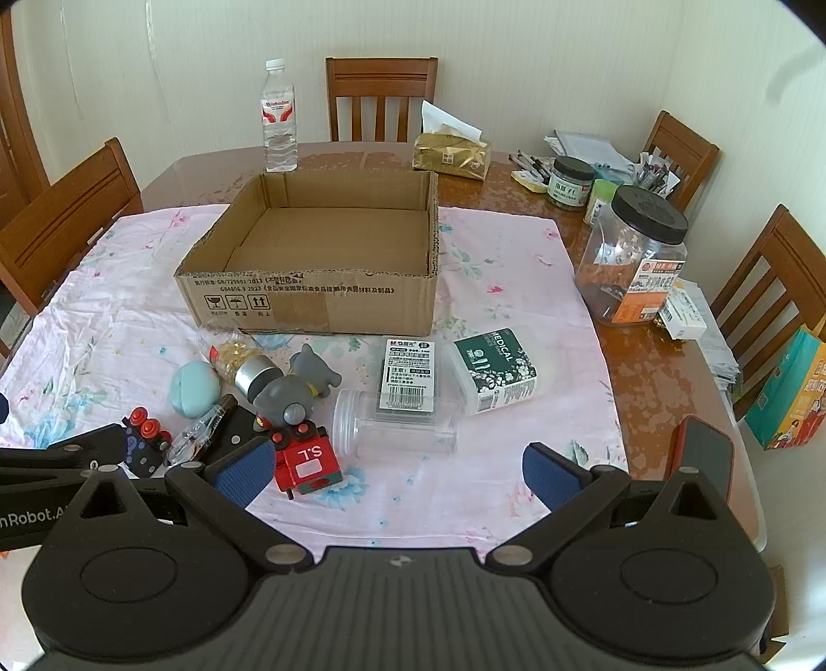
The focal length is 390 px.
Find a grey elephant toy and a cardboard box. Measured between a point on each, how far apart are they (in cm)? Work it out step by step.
Grey elephant toy: pixel (285, 401), depth ≈ 27.3 cm
Cardboard box: pixel (308, 250), depth ≈ 44.9 cm
Offset across the image ≈ 16.4 cm
Depth offset = 44.9 − 27.3 = 17.6 cm
Straight-line distance = √(offset across the image² + depth offset²) = √(16.4² + 17.6²) = 24.1 cm
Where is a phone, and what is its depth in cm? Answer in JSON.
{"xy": [701, 446], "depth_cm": 28.3}
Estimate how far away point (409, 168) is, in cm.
64.7
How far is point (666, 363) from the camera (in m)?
0.37
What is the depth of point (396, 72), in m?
1.06
